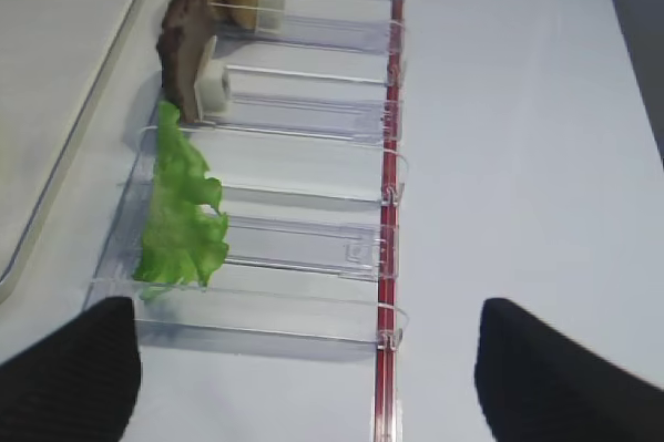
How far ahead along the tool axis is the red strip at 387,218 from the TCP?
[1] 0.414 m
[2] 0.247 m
2

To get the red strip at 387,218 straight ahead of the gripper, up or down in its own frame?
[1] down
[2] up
1

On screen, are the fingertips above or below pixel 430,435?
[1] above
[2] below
1

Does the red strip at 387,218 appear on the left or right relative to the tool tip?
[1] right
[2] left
1

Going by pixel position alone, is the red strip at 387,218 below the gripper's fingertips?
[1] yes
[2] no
2

